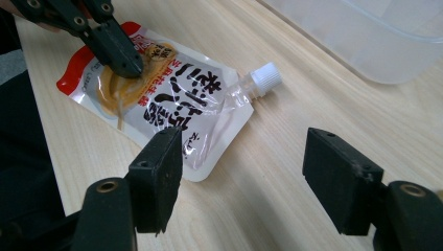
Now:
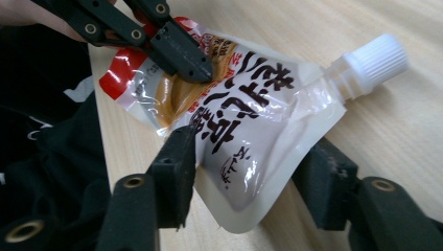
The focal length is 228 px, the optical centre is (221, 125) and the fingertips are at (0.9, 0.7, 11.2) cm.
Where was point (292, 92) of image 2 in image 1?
[220, 93]
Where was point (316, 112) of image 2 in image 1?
[237, 109]
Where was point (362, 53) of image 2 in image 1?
[259, 73]
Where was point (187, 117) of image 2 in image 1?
[139, 109]
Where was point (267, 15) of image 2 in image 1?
[204, 33]
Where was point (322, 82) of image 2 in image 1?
[239, 88]
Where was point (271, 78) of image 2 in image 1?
[206, 85]
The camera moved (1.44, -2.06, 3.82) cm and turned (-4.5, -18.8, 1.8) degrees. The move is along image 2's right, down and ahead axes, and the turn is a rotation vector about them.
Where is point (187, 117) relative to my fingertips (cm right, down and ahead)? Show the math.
In image 1: (139, 109)
Lens distortion: small
With the camera's turn undone = (139, 109) rotated by (4.5, 18.8, -1.8) degrees = (216, 94)
Parallax in x = 216 - 187 = 29 px
Pixels from centre = 216 - 221 = -5 px
Depth = (focal length * move right - pixels from centre * move ahead) / parallax = (228 * 1.44 - (-5) * 3.82) / 29 = (328.32 - (-19.1)) / 29 = 347.42 / 29 = 12.0 cm
Right of the camera = (x - centre x) * depth / focal length = (187 - 221) * 12.0 / 228 = -1.8 cm
Down from the camera = (y - centre y) * depth / focal length = (117 - 125) * 12.0 / 228 = -0.4 cm
Offset = (right, down, depth) - fingertips = (-1.8, -0.4, 12.0) - (0.9, 0.7, 11.2) = (-2.7, -1.1, 0.8) cm
Is that point where the fingertips would close? maybe
